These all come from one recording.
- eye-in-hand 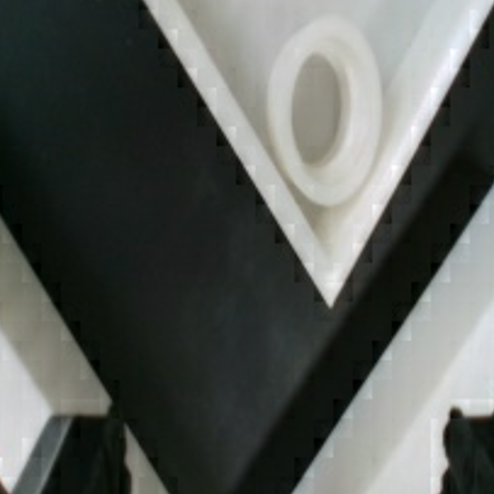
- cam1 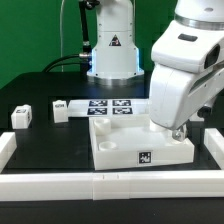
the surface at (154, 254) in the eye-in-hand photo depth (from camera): 0.147 meters.
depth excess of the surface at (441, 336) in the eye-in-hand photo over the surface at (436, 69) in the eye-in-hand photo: 0.022 meters.
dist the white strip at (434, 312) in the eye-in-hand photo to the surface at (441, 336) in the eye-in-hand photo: 0.009 meters.
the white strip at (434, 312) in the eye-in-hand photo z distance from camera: 0.152 meters.
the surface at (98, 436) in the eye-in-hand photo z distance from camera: 0.077 meters.
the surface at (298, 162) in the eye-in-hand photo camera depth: 0.120 meters.
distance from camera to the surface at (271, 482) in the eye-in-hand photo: 0.164 meters.
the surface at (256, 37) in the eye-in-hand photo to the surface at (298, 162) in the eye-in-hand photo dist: 0.036 meters.
